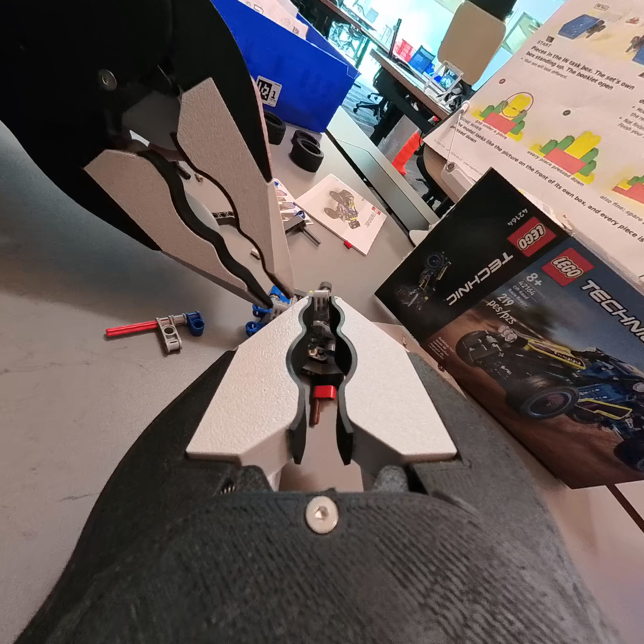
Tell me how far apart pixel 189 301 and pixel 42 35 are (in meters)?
0.122

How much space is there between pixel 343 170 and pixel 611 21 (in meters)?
0.319

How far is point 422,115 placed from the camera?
166.5cm

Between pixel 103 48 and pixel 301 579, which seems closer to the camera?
pixel 301 579

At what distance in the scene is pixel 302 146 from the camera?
370mm

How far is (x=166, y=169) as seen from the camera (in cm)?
12.3

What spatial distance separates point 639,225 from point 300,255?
31.3cm

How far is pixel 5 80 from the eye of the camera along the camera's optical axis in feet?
0.313

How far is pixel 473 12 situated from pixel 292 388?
2.182 metres

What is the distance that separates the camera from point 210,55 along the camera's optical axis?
101 mm

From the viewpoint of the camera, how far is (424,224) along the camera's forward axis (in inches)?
19.34

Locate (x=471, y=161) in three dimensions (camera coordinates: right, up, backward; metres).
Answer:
(0.177, 0.190, -0.326)

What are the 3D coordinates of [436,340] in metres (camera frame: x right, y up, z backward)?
(0.110, -0.017, -0.261)

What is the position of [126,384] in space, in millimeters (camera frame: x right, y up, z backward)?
(-99, -32, -139)

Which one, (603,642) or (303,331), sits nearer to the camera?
(603,642)

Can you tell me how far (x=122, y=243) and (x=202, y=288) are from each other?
0.190 feet

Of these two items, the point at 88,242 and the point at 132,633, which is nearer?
the point at 132,633

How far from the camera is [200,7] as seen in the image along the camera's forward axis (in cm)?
9.5

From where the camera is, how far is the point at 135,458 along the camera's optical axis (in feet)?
0.204

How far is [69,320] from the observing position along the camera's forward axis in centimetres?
14.3

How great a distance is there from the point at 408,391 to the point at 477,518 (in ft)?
0.106

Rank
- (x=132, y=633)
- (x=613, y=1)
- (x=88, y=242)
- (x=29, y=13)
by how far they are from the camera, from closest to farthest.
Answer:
(x=132, y=633), (x=29, y=13), (x=88, y=242), (x=613, y=1)

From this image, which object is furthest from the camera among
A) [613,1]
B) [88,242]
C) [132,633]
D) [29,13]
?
[613,1]
